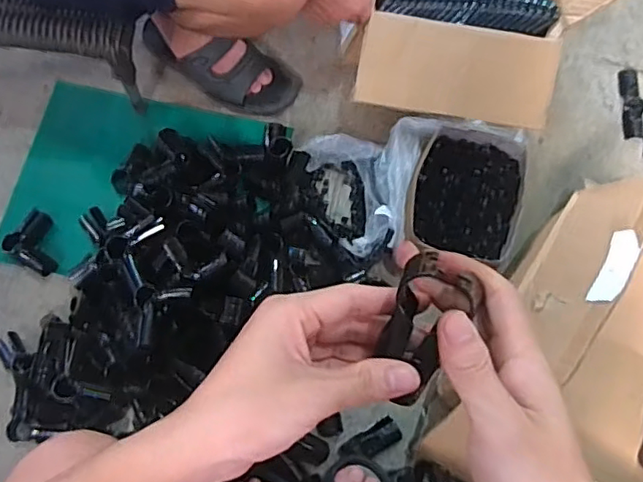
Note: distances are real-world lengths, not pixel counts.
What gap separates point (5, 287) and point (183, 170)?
310 millimetres

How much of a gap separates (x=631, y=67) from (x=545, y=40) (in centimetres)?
23.6

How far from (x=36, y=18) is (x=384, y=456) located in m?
0.74

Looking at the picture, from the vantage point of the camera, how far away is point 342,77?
987mm

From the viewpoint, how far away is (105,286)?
2.490 ft

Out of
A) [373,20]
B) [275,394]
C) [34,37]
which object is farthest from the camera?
[373,20]

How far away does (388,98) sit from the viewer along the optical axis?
88.7 centimetres

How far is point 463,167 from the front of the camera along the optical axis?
35.57 inches

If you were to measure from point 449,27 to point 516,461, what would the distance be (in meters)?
0.73

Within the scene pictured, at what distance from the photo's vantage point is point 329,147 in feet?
3.00

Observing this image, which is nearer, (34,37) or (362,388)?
(362,388)

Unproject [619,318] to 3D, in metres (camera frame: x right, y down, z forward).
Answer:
(0.372, 0.096, 0.796)

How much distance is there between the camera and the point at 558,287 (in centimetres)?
71.8

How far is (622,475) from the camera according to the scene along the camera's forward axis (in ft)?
2.57

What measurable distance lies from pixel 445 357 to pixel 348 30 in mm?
778

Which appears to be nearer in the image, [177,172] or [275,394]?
[275,394]

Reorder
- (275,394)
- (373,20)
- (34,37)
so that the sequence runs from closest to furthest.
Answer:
(275,394), (34,37), (373,20)

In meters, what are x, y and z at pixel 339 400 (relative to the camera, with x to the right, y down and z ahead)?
(0.008, 0.085, 0.319)

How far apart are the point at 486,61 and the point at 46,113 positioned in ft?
2.29

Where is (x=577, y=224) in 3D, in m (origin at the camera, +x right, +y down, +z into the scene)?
(0.314, -0.022, 0.773)

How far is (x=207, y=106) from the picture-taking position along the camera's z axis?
0.94 meters

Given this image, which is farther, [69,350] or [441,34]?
[441,34]

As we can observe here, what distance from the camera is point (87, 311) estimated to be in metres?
0.76
